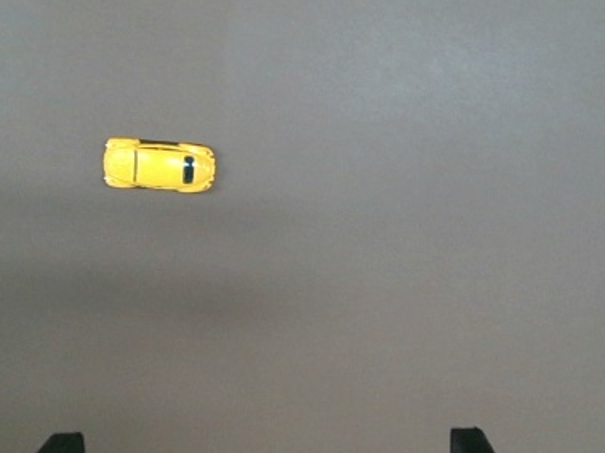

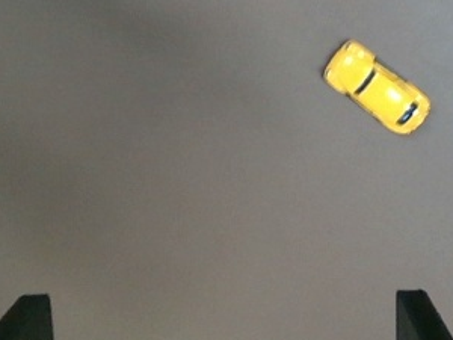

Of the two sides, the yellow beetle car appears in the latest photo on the right.
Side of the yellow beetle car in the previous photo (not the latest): left.
